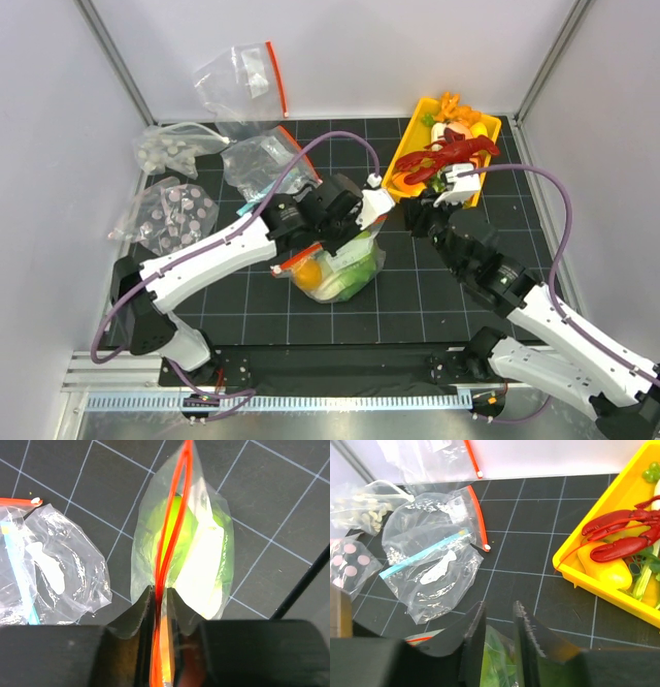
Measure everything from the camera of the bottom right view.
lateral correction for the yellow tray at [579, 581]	right by 0.129 m
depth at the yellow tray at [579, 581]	0.384 m
